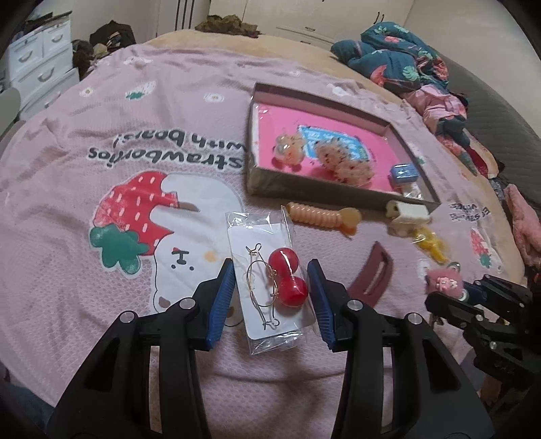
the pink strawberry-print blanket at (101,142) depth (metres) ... 0.198
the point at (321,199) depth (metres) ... 0.225
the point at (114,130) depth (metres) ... 0.212
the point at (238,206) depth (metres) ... 0.204
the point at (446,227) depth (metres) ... 0.274
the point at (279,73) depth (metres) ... 0.440
